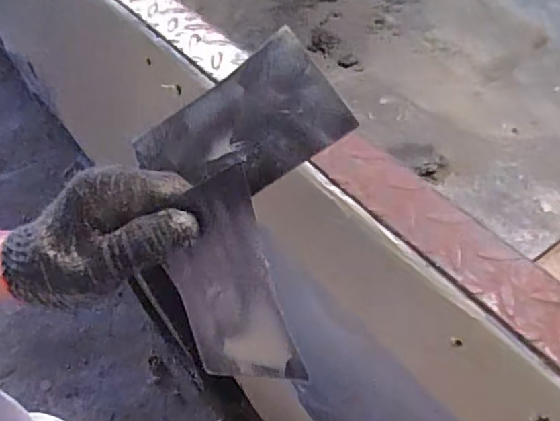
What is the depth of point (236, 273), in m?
0.29
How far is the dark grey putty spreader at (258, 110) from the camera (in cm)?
29.7
